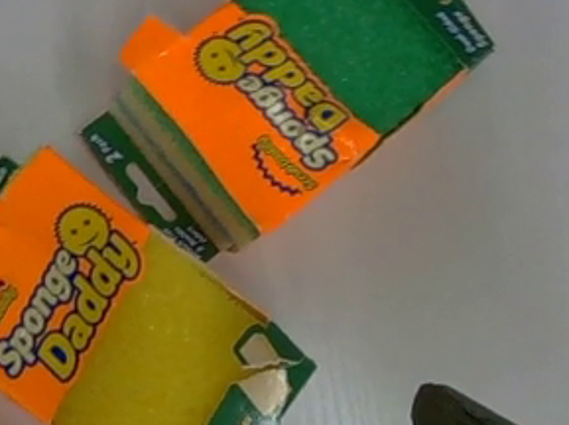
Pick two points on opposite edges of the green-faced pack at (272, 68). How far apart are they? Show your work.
Physical size ≈ 6.9 cm
Endpoints: (223, 5), (350, 168)
Size in pixels = √((350 - 223)² + (168 - 5)²) = 207 px
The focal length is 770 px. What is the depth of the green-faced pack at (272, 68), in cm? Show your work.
Depth = focal length × physical size / size in pixels = 770 × 6.9 / 207 = 25.7 cm
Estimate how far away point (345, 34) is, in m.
0.264
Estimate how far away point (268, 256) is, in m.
0.302
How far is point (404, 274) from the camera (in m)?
0.313
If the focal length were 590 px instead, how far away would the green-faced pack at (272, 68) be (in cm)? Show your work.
Depth = focal length × physical size / size in pixels = 590 × 6.9 / 207 = 19.7 cm
